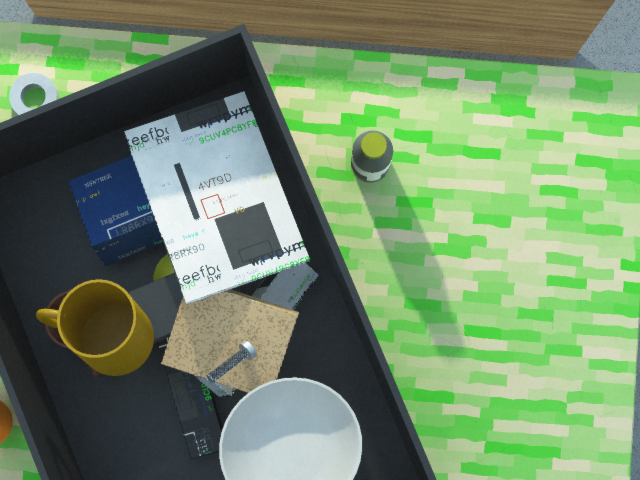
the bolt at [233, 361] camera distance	5.6 ft
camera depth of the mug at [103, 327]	5.7 ft
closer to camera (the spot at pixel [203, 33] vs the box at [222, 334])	the box at [222, 334]
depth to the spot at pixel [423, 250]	6.2 ft
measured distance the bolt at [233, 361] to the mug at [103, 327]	0.5 ft
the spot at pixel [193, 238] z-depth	5.6 ft
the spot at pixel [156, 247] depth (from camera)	6.1 ft
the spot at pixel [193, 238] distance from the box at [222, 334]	0.4 ft
